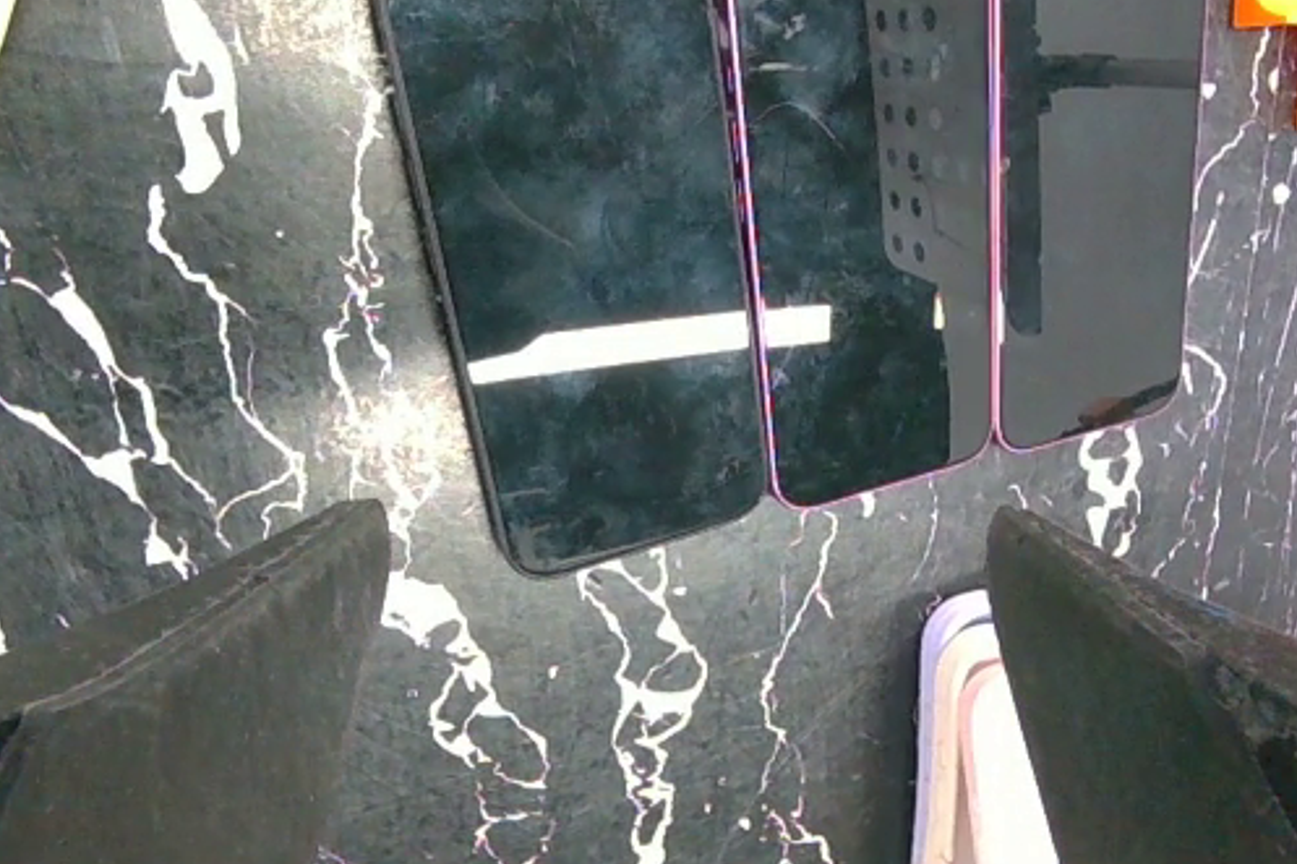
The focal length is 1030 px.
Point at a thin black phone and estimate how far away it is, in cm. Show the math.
Location: (551, 45)
Edge pixels: (432, 259), (736, 224)
Span in the image = sqrt((736 - 432)**2 + (259 - 224)**2) = 306 px
Physical span ~ 7.0 cm
Distance = focal length * physical span / span in the image = 1030 * 7.0 / 306 = 23.6 cm
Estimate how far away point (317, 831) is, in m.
0.123
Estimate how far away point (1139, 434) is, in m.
0.326
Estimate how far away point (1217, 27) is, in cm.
29.4
